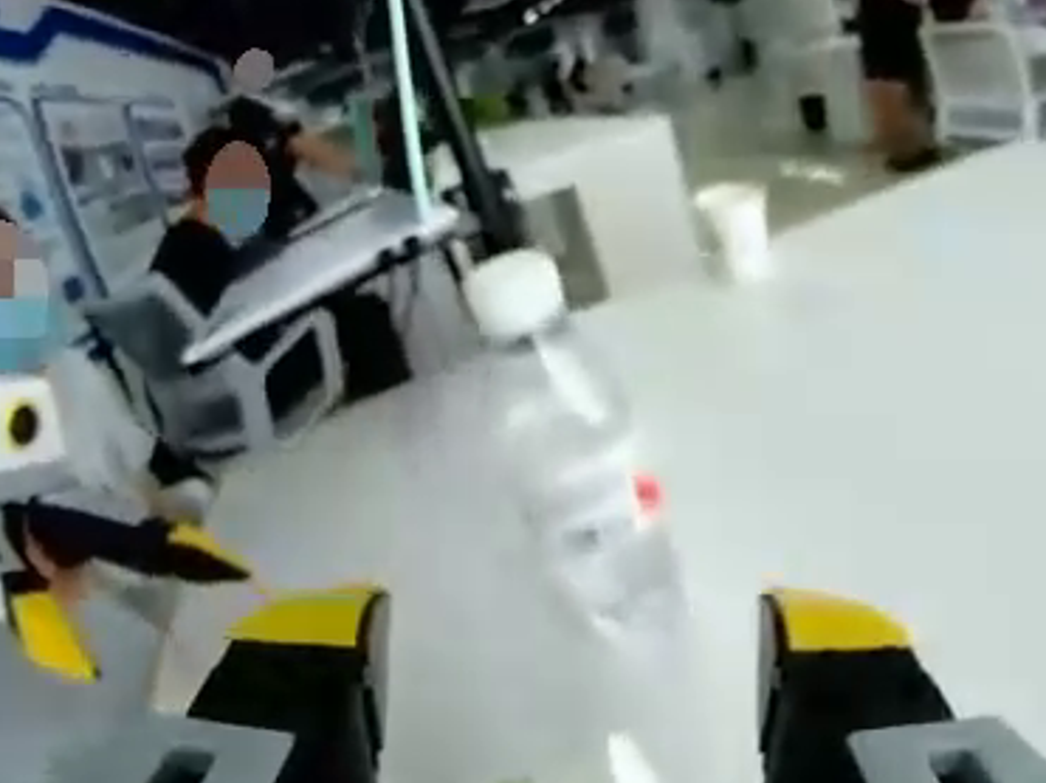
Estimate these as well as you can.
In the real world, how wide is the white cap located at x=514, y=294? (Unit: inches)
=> approximately 1.2 inches
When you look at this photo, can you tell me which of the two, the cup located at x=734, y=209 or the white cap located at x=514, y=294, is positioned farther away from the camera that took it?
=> the cup
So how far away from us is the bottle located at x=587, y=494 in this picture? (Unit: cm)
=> approximately 21.0 centimeters
